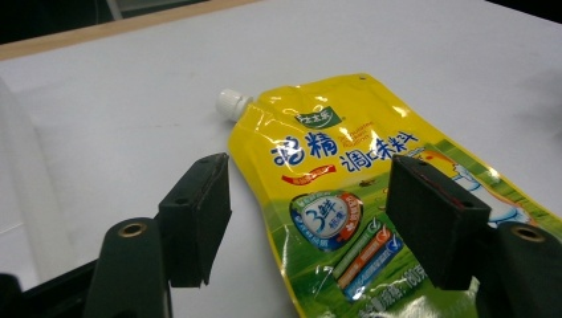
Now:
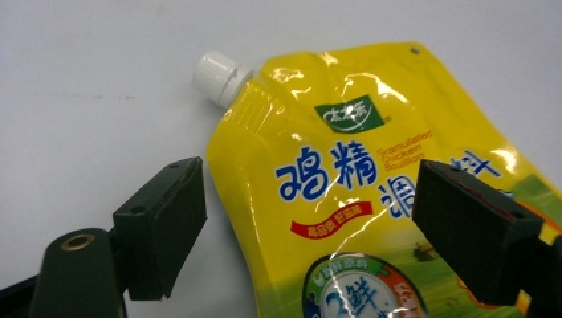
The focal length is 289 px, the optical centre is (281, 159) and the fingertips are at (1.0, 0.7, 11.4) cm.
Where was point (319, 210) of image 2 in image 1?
[300, 170]
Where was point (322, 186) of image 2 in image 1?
[301, 157]
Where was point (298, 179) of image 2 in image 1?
[285, 154]
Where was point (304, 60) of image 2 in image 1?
[285, 90]
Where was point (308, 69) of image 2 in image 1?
[288, 95]
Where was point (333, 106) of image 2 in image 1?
[306, 115]
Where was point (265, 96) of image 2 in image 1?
[260, 110]
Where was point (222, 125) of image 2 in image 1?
[235, 129]
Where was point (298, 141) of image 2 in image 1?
[284, 133]
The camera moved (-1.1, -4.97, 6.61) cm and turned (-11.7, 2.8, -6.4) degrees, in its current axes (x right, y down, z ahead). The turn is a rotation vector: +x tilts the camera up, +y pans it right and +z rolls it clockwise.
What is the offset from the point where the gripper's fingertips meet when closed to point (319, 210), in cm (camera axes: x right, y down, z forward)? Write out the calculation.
In image 1: (300, 170)
Lens distortion: small
Corrected for the turn = (300, 170) rotated by (11.7, -2.8, 6.4) degrees = (288, 112)
Shift in y = 112 − 210 = -98 px
Pixels from centre = 112 − 159 = -47 px
Depth = (focal length × move down − pixels from centre × move ahead) / shift = (289 × (-4.97) − (-47) × 6.61) / (-98) = (-1436.33 − (-310.67)) / (-98) = -1125.66 / (-98) = 11.5 cm
Right of the camera = (x − centre x) × depth / focal length = (319 − 281) × 11.5 / 289 = 1.5 cm
Down from the camera = (y − centre y) × depth / focal length = (210 − 159) × 11.5 / 289 = 2.0 cm
From the fingertips = (right, down, depth) − fingertips = (1.5, 2.0, 11.5) − (1.0, 0.7, 11.4) = (0.5, 1.3, 0.1) cm
Between the fingers? maybe
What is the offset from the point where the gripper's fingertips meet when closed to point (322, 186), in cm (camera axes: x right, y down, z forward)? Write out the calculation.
In image 1: (301, 157)
Lens distortion: small
Corrected for the turn = (301, 157) rotated by (11.7, -2.8, 6.4) degrees = (291, 99)
Shift in y = 99 − 186 = -87 px
Pixels from centre = 99 − 159 = -60 px
Depth = (focal length × move down − pixels from centre × move ahead) / shift = (289 × (-4.97) − (-60) × 6.61) / (-87) = (-1436.33 − (-396.6)) / (-87) = -1039.73 / (-87) = 12.0 cm
Right of the camera = (x − centre x) × depth / focal length = (322 − 281) × 12.0 / 289 = 1.7 cm
Down from the camera = (y − centre y) × depth / focal length = (186 − 159) × 12.0 / 289 = 1.1 cm
From the fingertips = (right, down, depth) − fingertips = (1.7, 1.1, 12.0) − (1.0, 0.7, 11.4) = (0.7, 0.4, 0.6) cm
Between the fingers? maybe
